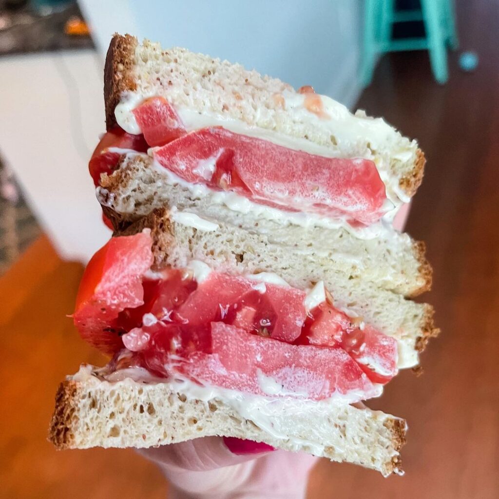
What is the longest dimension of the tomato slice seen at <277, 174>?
Approximately 6.5 centimetres.
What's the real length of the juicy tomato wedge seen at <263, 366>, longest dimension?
Approximately 6.5 centimetres.
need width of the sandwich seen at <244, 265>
Approximately 9.7 centimetres.
